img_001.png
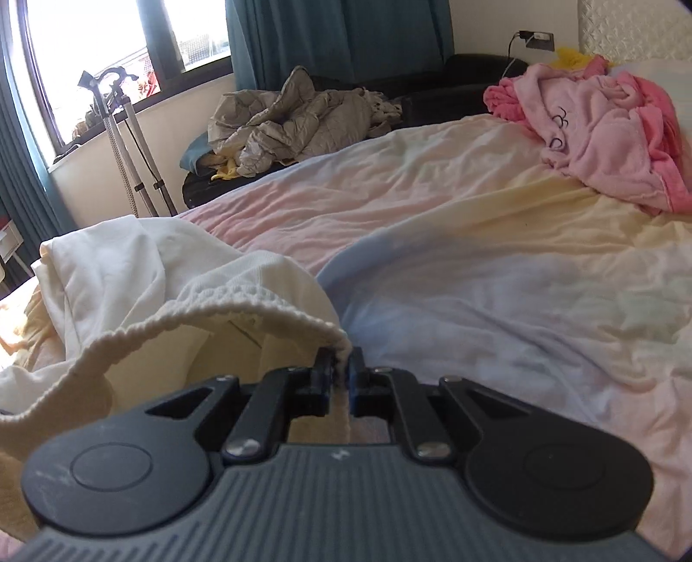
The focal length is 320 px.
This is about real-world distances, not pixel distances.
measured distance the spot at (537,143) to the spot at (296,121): 82.5 cm.
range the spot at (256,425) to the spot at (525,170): 54.5 cm.
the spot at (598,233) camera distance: 30.2 cm.
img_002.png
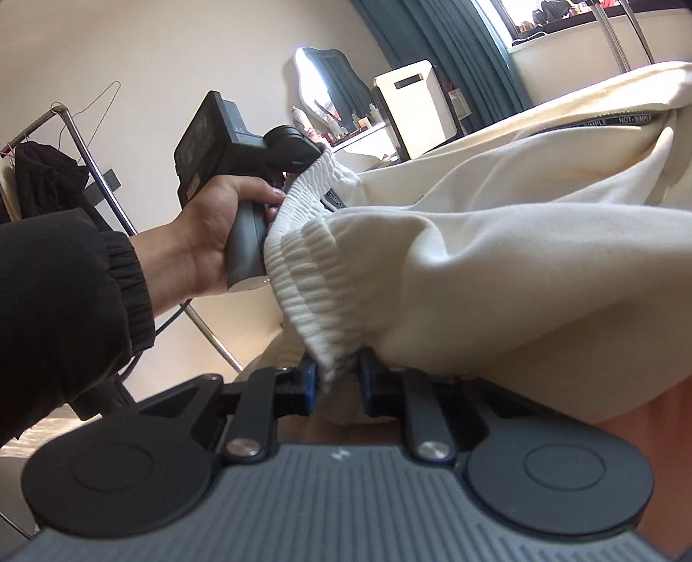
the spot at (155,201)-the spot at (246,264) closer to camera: The spot at (246,264).
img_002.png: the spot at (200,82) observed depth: 111.1 cm.
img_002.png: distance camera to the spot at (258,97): 123.6 cm.
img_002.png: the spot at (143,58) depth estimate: 95.9 cm.
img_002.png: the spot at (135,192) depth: 106.0 cm.
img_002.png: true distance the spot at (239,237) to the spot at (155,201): 112.3 cm.
